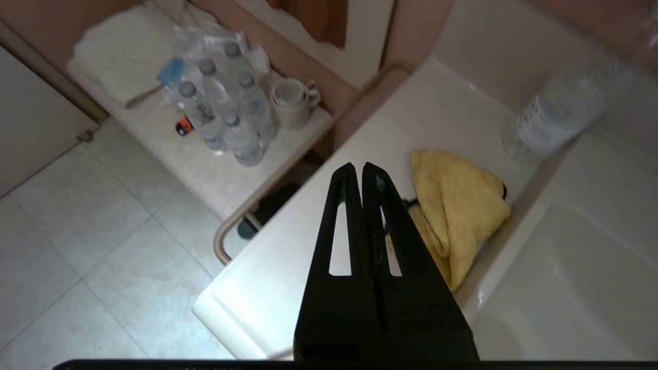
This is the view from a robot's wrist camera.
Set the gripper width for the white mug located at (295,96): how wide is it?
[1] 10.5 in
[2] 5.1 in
[2]
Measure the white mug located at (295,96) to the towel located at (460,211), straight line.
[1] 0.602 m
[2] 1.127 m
[1]
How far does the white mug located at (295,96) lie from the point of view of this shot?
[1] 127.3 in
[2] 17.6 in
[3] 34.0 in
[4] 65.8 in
[3]
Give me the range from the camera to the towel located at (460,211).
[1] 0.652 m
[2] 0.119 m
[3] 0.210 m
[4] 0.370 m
[4]
